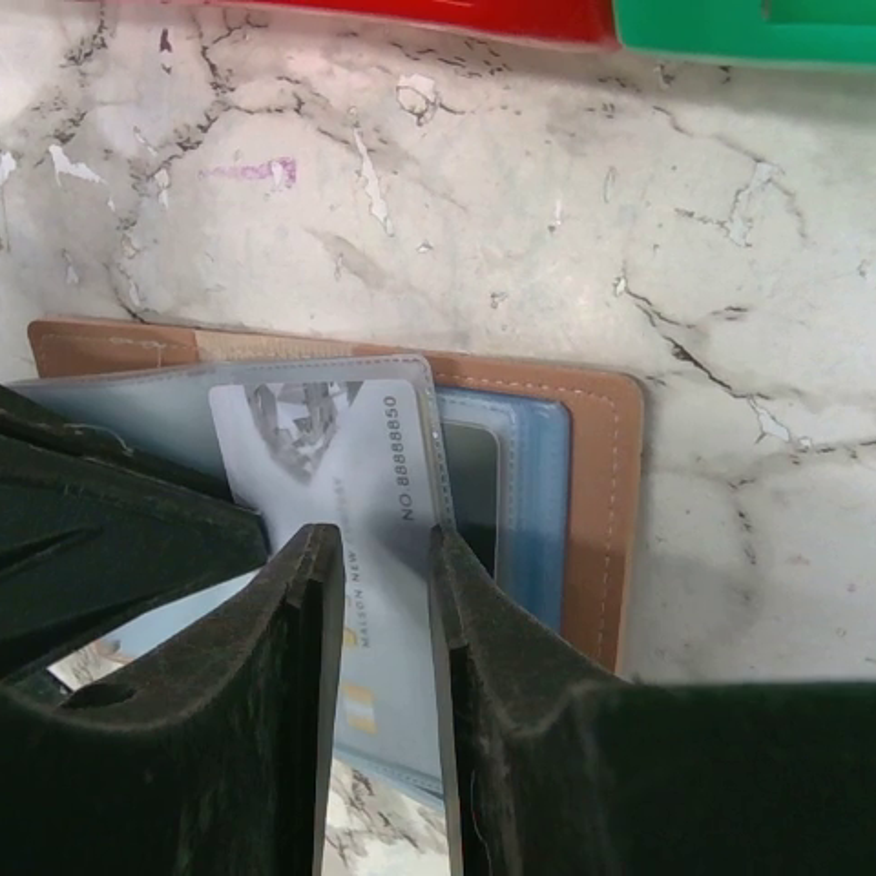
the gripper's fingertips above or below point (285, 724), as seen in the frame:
above
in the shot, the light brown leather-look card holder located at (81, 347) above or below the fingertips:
above
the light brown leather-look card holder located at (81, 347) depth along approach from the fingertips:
0.069 m
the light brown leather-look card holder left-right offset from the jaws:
0.080 m to the left
